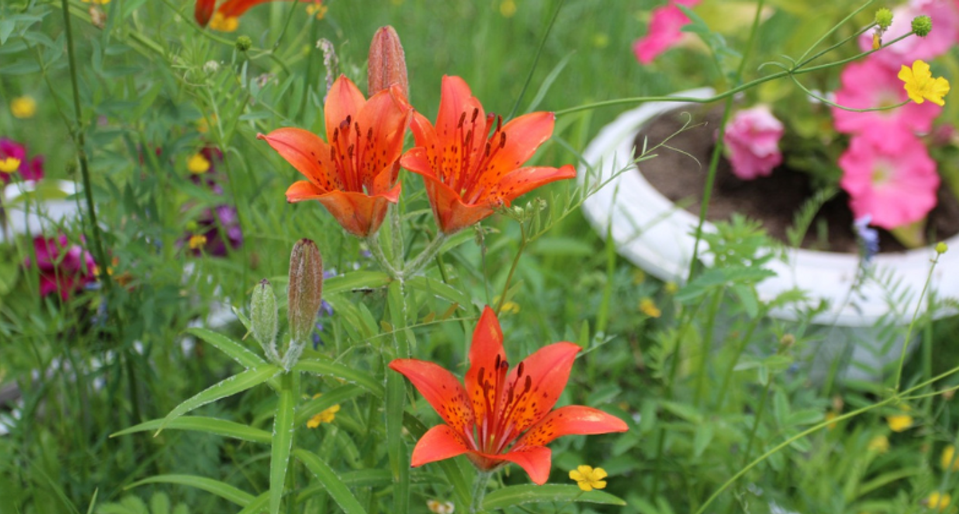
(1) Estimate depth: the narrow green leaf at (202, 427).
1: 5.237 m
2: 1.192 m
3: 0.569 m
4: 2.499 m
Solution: 3
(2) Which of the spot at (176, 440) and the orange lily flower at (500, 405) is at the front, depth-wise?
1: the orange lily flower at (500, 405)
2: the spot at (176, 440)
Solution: 1
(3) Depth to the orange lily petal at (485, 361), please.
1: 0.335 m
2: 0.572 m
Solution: 2
